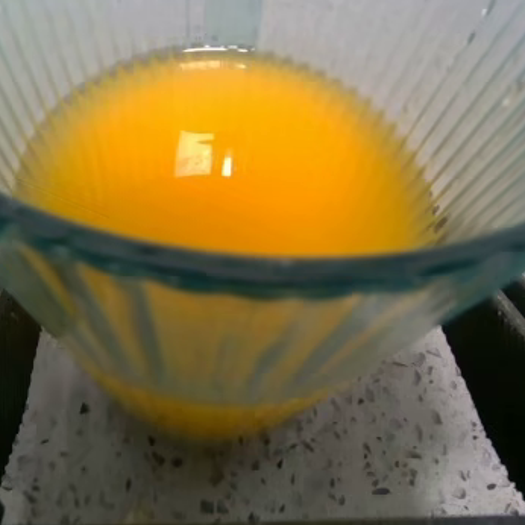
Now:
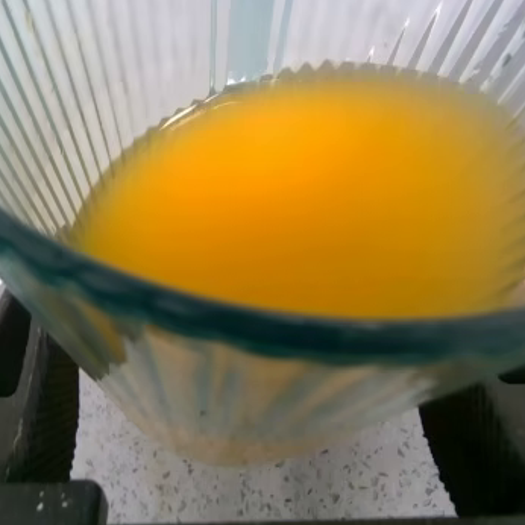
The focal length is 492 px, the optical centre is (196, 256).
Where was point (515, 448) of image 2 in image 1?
on the gripper
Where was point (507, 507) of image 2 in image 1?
on the gripper
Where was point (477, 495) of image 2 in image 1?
on the gripper
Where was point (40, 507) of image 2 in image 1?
on the gripper
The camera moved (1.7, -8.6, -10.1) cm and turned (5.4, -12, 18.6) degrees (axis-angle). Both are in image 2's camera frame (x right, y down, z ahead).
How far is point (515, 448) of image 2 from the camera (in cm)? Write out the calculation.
Match in image 1: it moves with the camera, so can't triangulate
Depth by eye: about 6.9 cm
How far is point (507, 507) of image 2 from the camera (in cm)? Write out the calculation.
Match in image 1: it moves with the camera, so can't triangulate
Depth by eye: about 7.2 cm
